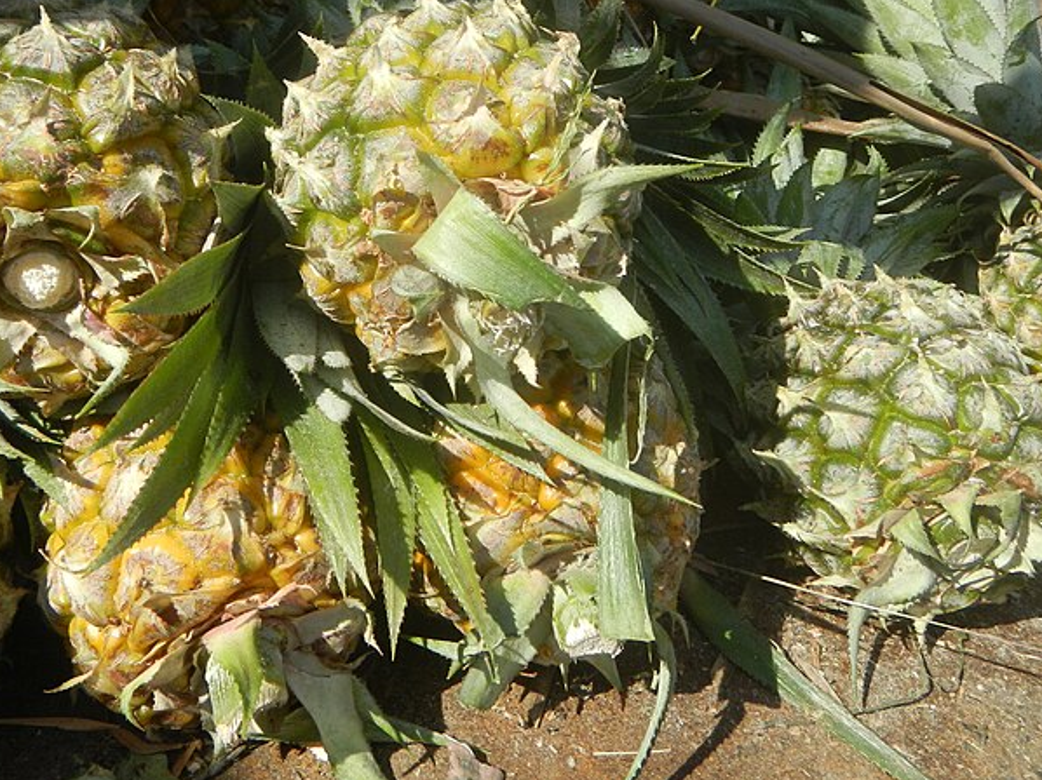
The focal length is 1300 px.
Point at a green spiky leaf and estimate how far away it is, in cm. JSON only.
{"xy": [619, 524], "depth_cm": 41.3}
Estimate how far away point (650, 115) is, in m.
0.515
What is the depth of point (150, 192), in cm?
39.8
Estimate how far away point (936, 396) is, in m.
0.496
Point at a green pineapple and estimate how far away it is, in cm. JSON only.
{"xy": [28, 199], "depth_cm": 38.8}
